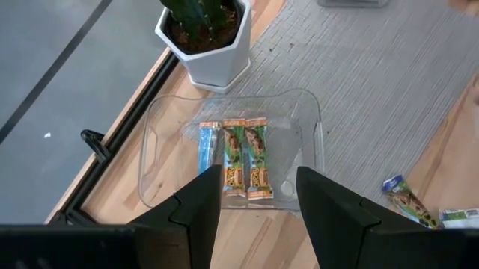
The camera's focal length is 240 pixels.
fingertip-to-tub near (310, 131) distance	14.0 inches.
